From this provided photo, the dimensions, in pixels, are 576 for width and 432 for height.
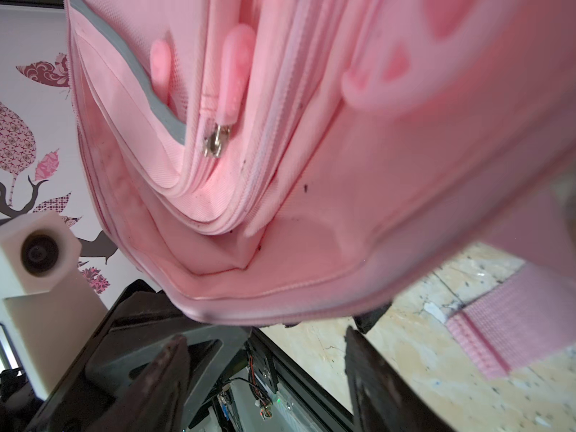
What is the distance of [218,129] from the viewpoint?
0.290 feet

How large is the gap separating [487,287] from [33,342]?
0.221m

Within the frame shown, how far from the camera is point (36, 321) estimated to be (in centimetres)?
11.3

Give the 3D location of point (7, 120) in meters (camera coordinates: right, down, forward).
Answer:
(-0.617, -0.195, 0.470)

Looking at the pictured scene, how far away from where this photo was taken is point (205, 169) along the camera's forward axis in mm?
102

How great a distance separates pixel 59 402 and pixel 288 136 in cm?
15.2

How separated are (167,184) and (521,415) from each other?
0.652 ft

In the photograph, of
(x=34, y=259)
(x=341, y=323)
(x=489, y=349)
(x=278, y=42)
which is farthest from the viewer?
(x=341, y=323)

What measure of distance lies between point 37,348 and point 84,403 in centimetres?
3.5

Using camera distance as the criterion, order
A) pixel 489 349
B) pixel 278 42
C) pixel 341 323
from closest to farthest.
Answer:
pixel 278 42 < pixel 489 349 < pixel 341 323

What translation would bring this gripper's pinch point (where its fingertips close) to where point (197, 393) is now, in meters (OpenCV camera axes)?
(-0.043, 0.044, 0.038)

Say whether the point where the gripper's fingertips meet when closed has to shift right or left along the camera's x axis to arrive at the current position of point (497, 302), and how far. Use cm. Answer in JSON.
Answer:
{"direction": "right", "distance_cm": 10.3}

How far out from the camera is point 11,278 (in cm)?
9.9

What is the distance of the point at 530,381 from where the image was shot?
0.391 feet

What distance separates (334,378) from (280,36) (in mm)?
277

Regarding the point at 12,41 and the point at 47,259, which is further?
the point at 12,41

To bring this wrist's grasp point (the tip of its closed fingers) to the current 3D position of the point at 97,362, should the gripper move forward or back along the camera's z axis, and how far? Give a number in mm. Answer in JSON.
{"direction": "forward", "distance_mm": 21}

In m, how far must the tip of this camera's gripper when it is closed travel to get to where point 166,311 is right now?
0.074

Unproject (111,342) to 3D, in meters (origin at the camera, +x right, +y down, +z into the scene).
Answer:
(-0.096, 0.064, 0.124)

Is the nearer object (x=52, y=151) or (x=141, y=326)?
(x=141, y=326)

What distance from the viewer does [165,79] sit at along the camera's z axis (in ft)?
0.339

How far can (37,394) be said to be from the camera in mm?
115

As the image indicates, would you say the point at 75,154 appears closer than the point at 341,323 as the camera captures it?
No

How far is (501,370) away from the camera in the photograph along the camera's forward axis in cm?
12.7

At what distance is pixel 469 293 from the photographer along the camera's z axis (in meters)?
0.129

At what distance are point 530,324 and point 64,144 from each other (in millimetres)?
794

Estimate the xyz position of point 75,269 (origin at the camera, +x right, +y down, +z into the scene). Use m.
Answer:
(-0.130, 0.031, 0.137)
